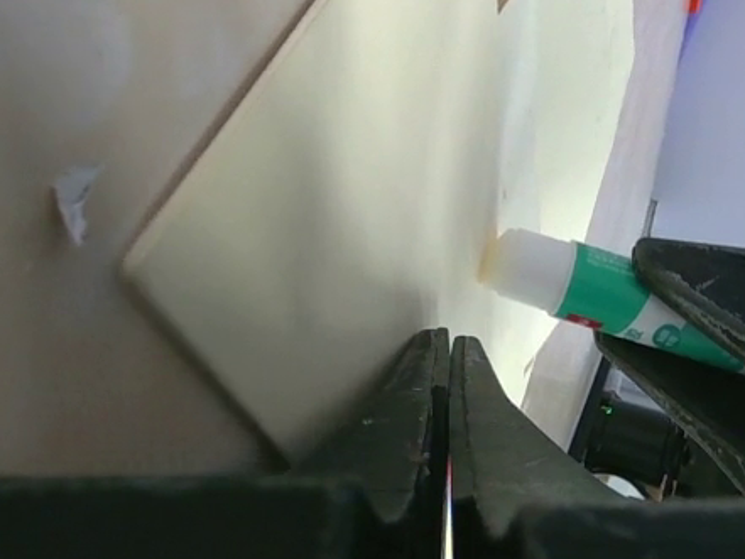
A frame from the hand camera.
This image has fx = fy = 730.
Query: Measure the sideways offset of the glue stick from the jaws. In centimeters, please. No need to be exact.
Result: 3 centimeters right
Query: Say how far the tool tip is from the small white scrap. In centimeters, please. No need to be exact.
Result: 10 centimeters
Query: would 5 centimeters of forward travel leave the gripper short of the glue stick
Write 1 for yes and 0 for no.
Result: 0
